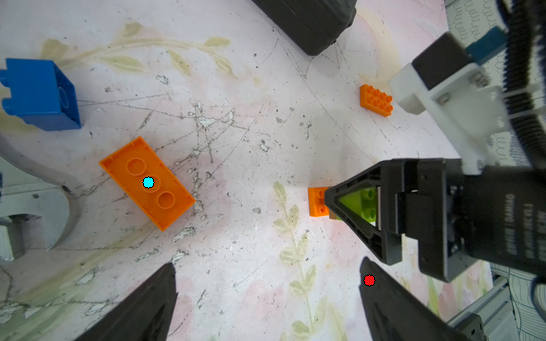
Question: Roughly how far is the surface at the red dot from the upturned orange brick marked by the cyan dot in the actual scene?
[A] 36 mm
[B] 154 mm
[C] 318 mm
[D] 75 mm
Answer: [B]

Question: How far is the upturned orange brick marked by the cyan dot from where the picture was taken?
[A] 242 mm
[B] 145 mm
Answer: [B]

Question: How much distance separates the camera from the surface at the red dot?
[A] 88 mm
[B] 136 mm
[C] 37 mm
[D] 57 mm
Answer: [A]

